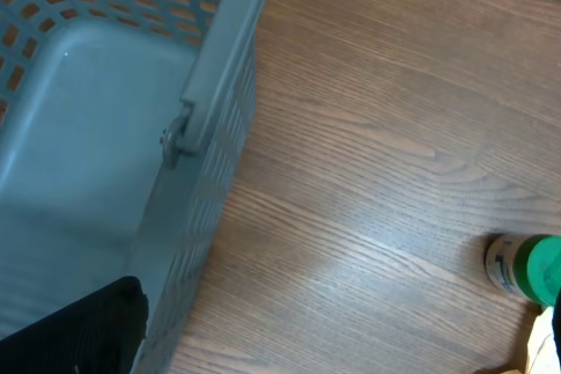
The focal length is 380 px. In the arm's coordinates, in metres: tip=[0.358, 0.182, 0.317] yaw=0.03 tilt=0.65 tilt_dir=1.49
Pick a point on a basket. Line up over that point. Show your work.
Basket: at (106, 94)
Spot straight below the gripper: (304, 251)
Error right in the image ~ -0.224 m
Error up in the image ~ 0.168 m
Image right, in the arm's axes = (cos(yaw), sin(yaw)) = (cos(0.03), sin(0.03)) = (1.000, 0.030)
Image up, in the arm's axes = (-sin(yaw), cos(yaw)) = (-0.030, 1.000)
Move = error right * image right + error up * image up = -0.224 * (1.000, 0.030) + 0.168 * (-0.030, 1.000) = (-0.229, 0.161) m
Goal = tip + move = (0.358, 0.182) + (-0.229, 0.161) = (0.129, 0.343) m
Distance to move = sqrt((-0.229)**2 + 0.161**2) = 0.280 m
Lined up before moving (within 0.02 m)? 0.280 >= 0.02, so no
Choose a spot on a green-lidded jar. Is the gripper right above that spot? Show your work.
Green-lidded jar: at (531, 262)
Spot straight below the gripper: (304, 251)
Error right in the image ~ 0.173 m
Error up in the image ~ -0.001 m
Image right, in the arm's axes = (cos(yaw), sin(yaw)) = (cos(0.03), sin(0.03)) = (1.000, 0.030)
Image up, in the arm's axes = (-sin(yaw), cos(yaw)) = (-0.030, 1.000)
Move = error right * image right + error up * image up = 0.173 * (1.000, 0.030) + (-0.001) * (-0.030, 1.000) = (0.173, 0.004) m
Goal = tip + move = (0.358, 0.182) + (0.173, 0.004) = (0.531, 0.186) m
Distance to move = sqrt(0.173**2 + 0.004**2) = 0.173 m
Lined up (within 0.02 m)? 0.173 >= 0.02, so no
